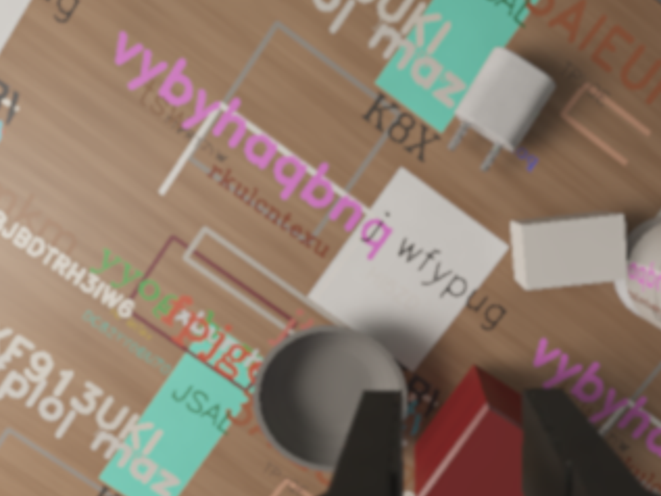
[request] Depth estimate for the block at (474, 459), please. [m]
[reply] Roughly 0.213 metres from the viewpoint.
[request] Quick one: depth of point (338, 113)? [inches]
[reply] Approximately 9.9 inches.
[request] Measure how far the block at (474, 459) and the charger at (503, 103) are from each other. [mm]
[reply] They're about 162 millimetres apart.
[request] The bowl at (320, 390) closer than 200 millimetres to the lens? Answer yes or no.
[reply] no
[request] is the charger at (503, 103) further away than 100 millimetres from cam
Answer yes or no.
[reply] yes
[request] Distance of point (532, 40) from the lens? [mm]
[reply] It's 231 millimetres away.
